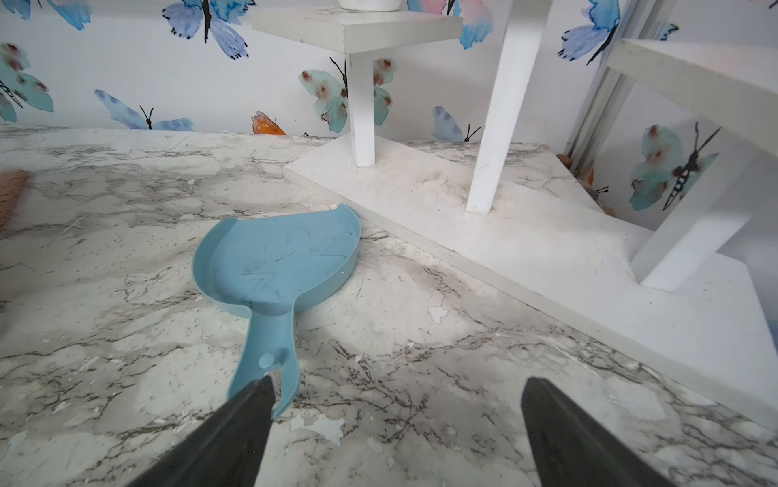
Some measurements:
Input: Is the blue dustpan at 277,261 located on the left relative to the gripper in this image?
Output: yes
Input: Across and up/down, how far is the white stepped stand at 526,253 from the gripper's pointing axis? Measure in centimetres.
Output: right 12.5 centimetres and down 3.5 centimetres
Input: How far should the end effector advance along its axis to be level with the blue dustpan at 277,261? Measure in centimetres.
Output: ~15.3 centimetres
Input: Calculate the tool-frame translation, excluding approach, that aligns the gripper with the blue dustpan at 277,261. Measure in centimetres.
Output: left 10.6 centimetres and down 3.9 centimetres
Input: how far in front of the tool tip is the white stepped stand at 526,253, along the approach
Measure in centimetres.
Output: ~16.2 centimetres
